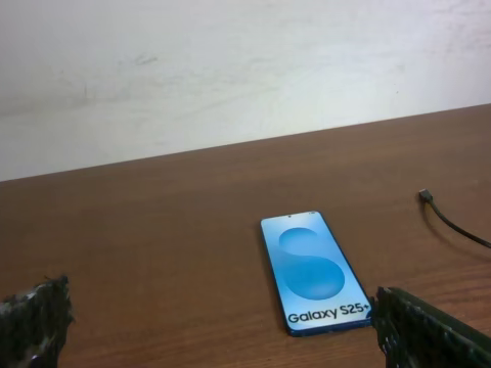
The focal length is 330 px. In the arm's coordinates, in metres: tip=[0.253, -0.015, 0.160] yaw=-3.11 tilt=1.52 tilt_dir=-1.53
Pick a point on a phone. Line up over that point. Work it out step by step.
Phone: pixel (325, 305)
Where the gripper would land: below the image
Error right in the image ≈ 0.064 m
Error up in the image ≈ 0.135 m
Image right, in the arm's axes = (cos(yaw), sin(yaw)) = (cos(-3.11), sin(-3.11)) = (-1.000, -0.032)
Image up, in the arm's axes = (-sin(yaw), cos(yaw)) = (0.032, -1.000)
Move = error right × image right + error up × image up = 0.064 × (-1.000, -0.032) + 0.135 × (0.032, -1.000) = (-0.060, -0.137) m
Target = tip + move = (0.253, -0.015) + (-0.060, -0.137) = (0.193, -0.152) m
Length of the move = √((-0.060)² + (-0.137)²) = 0.150 m
Lined up before moving (within 0.02 m)? 0.150 ≥ 0.02, so no
